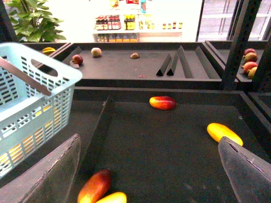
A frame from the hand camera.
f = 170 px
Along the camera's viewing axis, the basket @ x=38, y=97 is 35.9 cm out.
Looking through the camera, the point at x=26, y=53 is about 49.5 cm away.
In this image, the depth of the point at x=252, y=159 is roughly 7.7 cm.
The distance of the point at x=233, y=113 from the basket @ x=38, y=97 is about 77.0 cm.
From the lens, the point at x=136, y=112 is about 78.3 cm away.
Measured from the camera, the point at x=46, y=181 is 6.7 cm away.
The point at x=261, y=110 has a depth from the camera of 66.7 cm.
